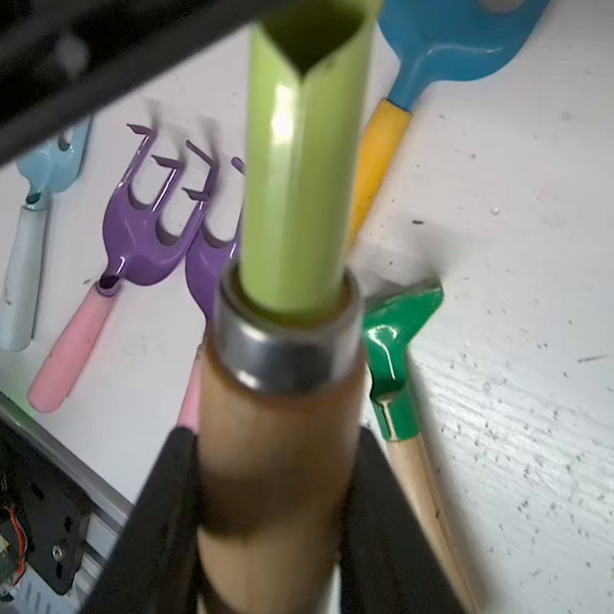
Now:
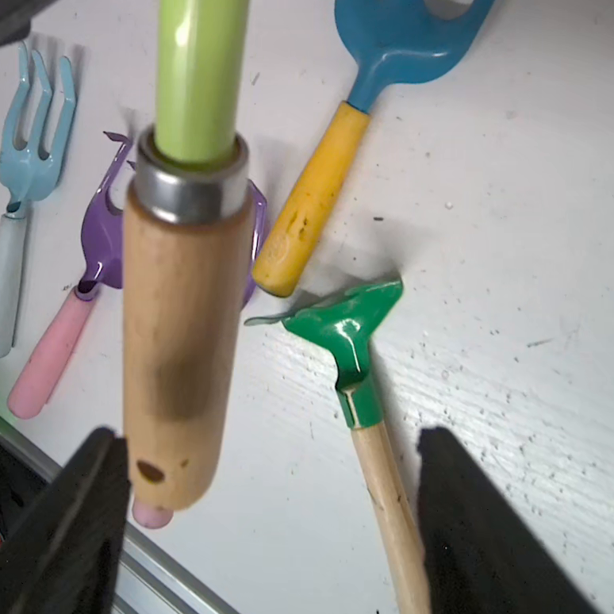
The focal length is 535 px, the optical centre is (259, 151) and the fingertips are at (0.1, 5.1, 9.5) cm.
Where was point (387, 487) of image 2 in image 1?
[424, 502]
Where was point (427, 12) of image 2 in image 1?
[478, 5]
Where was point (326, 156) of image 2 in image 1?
[364, 157]
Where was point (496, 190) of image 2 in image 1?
[547, 197]
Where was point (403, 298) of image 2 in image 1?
[443, 307]
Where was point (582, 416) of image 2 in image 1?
out of view
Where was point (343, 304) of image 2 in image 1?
[379, 310]
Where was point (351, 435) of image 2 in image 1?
[387, 446]
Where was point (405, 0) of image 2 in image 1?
out of view
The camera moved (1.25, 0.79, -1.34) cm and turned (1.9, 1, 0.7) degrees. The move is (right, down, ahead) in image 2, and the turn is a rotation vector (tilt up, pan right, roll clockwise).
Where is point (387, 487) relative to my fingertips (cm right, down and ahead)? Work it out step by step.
In image 1: (424, 502)
Lens distortion: small
With the camera's turn undone = (424, 502) rotated by (-1.9, -1, -0.7) degrees = (422, 524)
Disparity in y = 524 − 487 = 37 px
Pixels from centre = 524 − 151 = 373 px
Depth = (focal length × move down − pixels from centre × move ahead) ÷ disparity = (535 × 0.79 − 373 × (-1.34)) ÷ 37 = (422.65 − (-499.82)) ÷ 37 = 922.47 ÷ 37 = 24.9 cm
Right of the camera ≈ 6.0 cm
Down from the camera ≈ 14.6 cm
From the fingertips = (right, down, depth) − fingertips = (6.0, 14.6, 24.9) − (0.1, 5.1, 9.5) = (5.9, 9.5, 15.4) cm
If I closed now, would that point be between the fingertips? no
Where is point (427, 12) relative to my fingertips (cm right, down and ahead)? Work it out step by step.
In image 1: (478, 5)
Lens distortion: small
With the camera's turn undone = (478, 5) rotated by (-1.9, -1, -0.7) degrees = (464, 22)
Disparity in x = 464 − 427 = 37 px
Pixels from centre = 464 − 259 = 205 px
Depth = (focal length × move right − pixels from centre × move ahead) ÷ disparity = (535 × 1.25 − 205 × (-1.34)) ÷ 37 = (668.75 − (-274.7)) ÷ 37 = 943.45 ÷ 37 = 25.5 cm
Right of the camera ≈ 8.0 cm
Down from the camera ≈ -6.2 cm
From the fingertips = (right, down, depth) − fingertips = (8.0, -6.2, 25.5) − (0.1, 5.1, 9.5) = (7.9, -11.3, 16.0) cm
If I closed now, would that point be between the fingertips? no
